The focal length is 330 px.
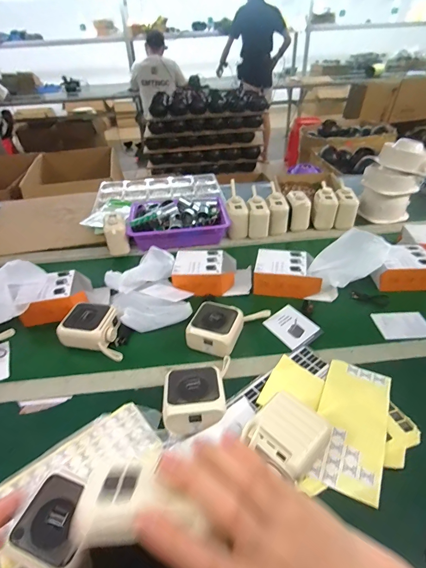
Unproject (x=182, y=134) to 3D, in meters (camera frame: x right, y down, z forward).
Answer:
(-0.220, -1.087, 2.372)

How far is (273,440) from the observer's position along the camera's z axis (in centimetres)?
41.7

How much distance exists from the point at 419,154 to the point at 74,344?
0.98m

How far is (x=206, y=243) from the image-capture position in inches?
35.65

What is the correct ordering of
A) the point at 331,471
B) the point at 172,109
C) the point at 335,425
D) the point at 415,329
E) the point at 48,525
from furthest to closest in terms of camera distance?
the point at 172,109 > the point at 415,329 > the point at 335,425 > the point at 331,471 > the point at 48,525

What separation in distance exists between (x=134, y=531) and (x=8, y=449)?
1.458 ft

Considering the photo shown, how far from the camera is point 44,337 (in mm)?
683

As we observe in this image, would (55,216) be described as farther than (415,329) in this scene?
Yes

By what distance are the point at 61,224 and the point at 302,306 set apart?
2.578 ft

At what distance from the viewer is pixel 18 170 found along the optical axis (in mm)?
1864

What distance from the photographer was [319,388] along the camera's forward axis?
1.743ft

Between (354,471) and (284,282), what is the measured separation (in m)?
0.38

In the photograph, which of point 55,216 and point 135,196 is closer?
point 55,216

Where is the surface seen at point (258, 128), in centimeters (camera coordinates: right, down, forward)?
(33.5, -115.2, 242.5)

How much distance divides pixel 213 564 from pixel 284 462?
10.08 inches

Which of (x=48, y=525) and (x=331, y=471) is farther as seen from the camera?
(x=331, y=471)

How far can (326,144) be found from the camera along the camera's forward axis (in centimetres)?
184.7

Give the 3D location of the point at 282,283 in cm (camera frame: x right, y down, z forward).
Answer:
(15.3, -0.1, 71.9)

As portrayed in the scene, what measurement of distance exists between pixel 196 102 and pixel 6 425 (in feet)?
7.59

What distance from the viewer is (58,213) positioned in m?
1.08

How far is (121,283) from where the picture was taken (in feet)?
2.23

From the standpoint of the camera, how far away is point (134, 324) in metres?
0.65

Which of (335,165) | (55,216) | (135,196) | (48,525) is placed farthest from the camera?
(335,165)
